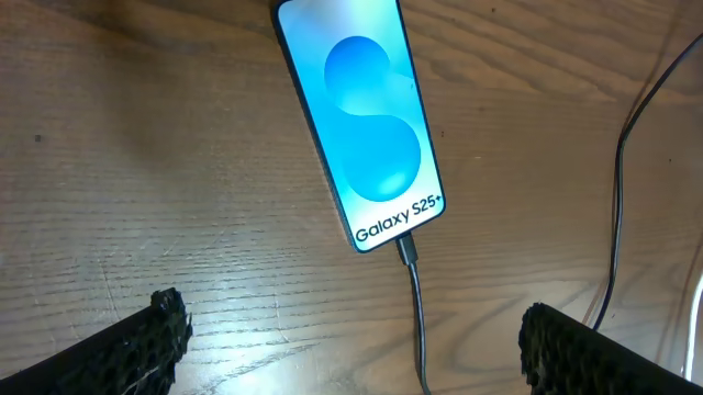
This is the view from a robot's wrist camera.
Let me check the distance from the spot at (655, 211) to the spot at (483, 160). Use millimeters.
262 millimeters
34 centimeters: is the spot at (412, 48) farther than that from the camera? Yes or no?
no
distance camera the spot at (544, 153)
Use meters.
0.298 meters
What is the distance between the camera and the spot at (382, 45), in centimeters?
21.0 centimeters
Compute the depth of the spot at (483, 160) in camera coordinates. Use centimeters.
27.3 centimeters
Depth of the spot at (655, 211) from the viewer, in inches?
15.2 inches
